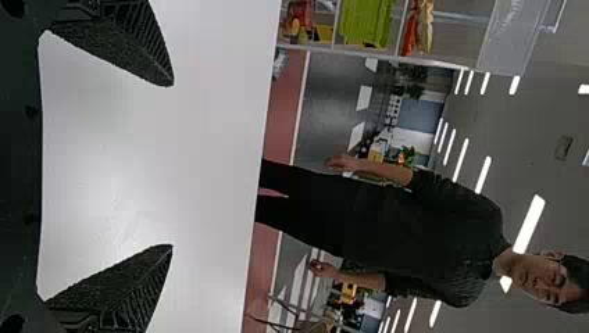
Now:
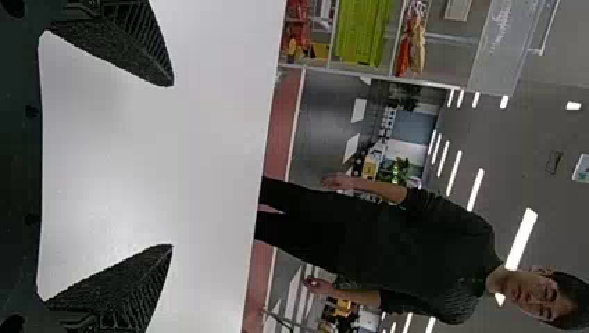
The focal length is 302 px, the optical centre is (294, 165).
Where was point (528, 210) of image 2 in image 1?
[536, 197]
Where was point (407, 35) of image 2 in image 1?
[414, 12]
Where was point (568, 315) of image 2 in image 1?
[577, 301]
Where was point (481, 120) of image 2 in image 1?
[488, 107]
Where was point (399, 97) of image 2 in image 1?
[405, 85]
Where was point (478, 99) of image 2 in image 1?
[487, 83]
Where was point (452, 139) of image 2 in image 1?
[458, 128]
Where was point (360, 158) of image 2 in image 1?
[365, 147]
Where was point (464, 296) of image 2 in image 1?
[470, 279]
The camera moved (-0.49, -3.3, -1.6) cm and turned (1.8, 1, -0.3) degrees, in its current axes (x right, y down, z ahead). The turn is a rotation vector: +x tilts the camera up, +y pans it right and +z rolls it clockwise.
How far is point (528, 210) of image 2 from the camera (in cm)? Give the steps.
Match in image 1: (536, 197)
Lens distortion: small
With the camera's turn undone = (536, 197) rotated by (-1.8, -1, 0.3) degrees = (528, 207)
Disparity in y = 207 - 210 = -3 px, too small to triangulate
Depth by eye ≈ 359.6 cm
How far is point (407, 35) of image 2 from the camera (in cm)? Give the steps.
Match in image 1: (414, 12)
Lens distortion: small
With the camera's turn undone = (414, 12) rotated by (-1.8, -1, 0.3) degrees = (407, 25)
Disparity in y = 25 - 35 = -10 px
Pixels from centre = 25 - 165 = -140 px
Depth = (focal length * move down - pixels from centre * move ahead) / disparity = (302 * (-3.3) - (-140) * (-1.6)) / (-10) = (-996.6 - 224) / (-10) = -1220.6 / (-10) = 122.1 cm
